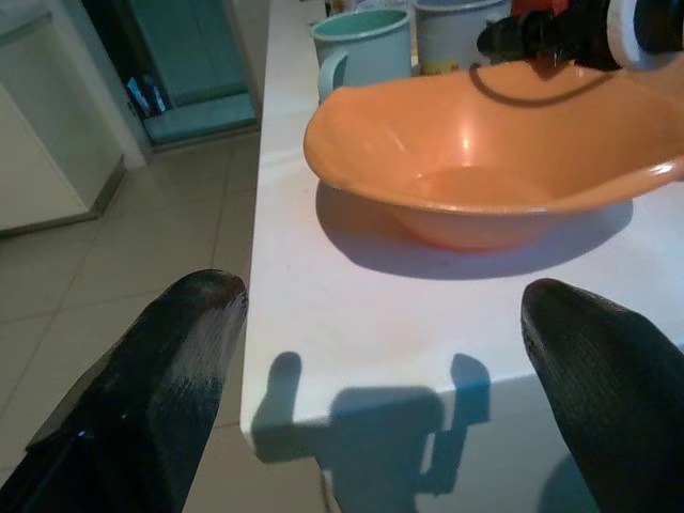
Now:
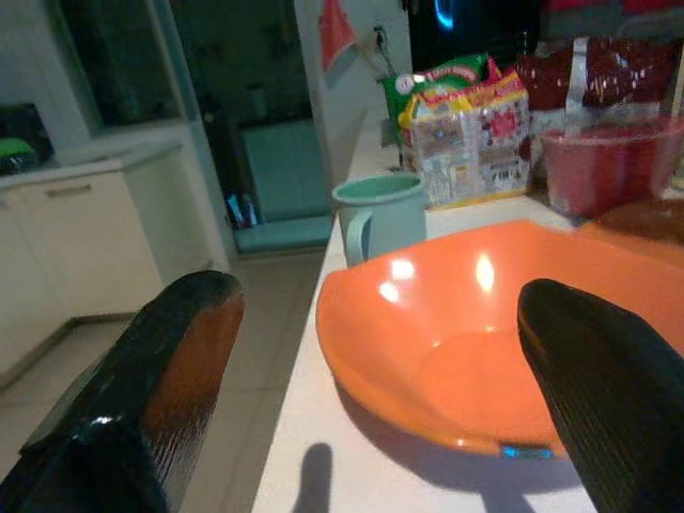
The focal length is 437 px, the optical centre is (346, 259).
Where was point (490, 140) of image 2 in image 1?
out of view
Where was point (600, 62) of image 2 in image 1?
out of view
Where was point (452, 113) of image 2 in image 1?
out of view
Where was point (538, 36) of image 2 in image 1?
out of view
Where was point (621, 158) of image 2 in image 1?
out of view
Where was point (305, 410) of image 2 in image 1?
[282, 272]
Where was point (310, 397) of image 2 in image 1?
[284, 258]
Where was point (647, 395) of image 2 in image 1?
on the gripper
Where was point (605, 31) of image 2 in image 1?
out of view
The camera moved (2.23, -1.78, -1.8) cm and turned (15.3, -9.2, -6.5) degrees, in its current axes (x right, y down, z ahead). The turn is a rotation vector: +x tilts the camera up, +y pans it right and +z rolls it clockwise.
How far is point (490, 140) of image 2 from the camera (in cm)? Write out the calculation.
Match in image 1: out of view, so can't triangulate
Depth by eye ~ 50.7 cm
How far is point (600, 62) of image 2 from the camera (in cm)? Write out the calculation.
Match in image 1: out of view, so can't triangulate
Depth by eye ~ 46.9 cm
